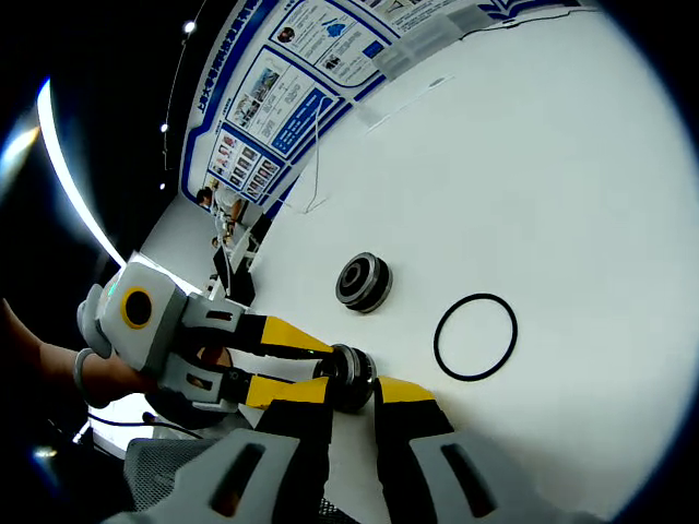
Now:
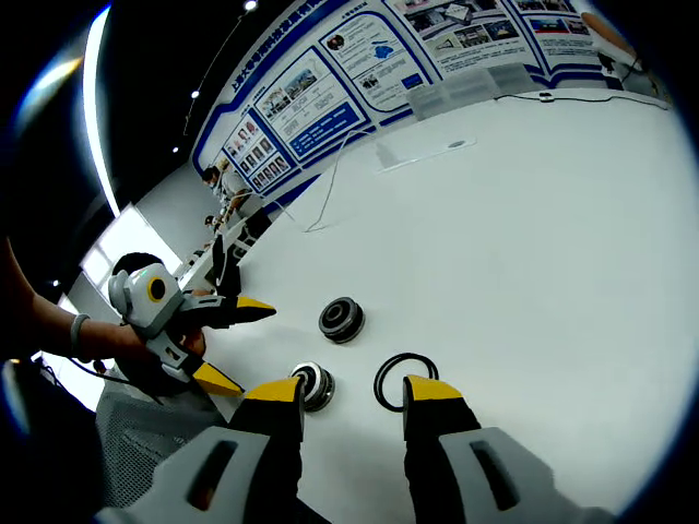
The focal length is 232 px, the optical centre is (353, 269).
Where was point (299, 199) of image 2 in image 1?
[293, 188]
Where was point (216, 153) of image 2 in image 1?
[203, 176]
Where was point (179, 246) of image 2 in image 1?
[193, 276]
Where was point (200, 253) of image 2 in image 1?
[215, 277]
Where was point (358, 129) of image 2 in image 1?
[335, 110]
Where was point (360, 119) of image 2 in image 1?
[334, 100]
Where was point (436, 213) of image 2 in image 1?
[438, 143]
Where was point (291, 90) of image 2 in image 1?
[257, 93]
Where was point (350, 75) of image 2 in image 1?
[310, 62]
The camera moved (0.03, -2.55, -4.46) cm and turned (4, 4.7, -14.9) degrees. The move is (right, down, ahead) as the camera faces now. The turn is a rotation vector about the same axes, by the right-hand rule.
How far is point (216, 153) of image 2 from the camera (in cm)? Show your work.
Match in image 1: (203, 176)
Lens distortion: too large to triangulate
Depth by eye ≈ 308.2 cm
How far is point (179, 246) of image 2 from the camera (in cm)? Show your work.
Match in image 1: (193, 276)
Lens distortion: too large to triangulate
Depth by eye ≈ 351.9 cm
